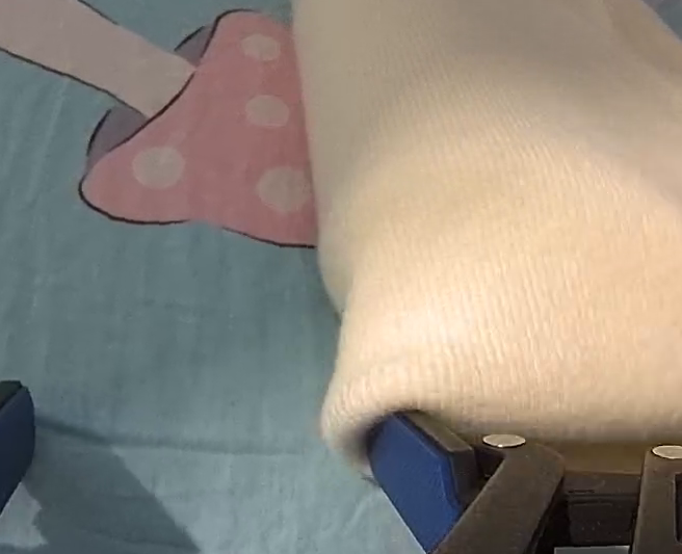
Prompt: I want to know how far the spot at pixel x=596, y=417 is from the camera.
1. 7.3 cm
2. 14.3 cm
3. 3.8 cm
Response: 2.

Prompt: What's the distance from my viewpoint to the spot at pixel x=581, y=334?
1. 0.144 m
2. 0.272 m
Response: 1.

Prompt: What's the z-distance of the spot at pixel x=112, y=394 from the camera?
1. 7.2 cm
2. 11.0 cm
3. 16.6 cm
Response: 3.

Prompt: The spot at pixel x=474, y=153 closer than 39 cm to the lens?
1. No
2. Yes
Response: 2.

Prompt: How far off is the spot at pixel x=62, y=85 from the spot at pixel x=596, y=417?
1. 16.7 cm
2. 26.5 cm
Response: 1.

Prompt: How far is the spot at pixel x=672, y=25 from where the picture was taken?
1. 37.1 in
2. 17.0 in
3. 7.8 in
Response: 2.

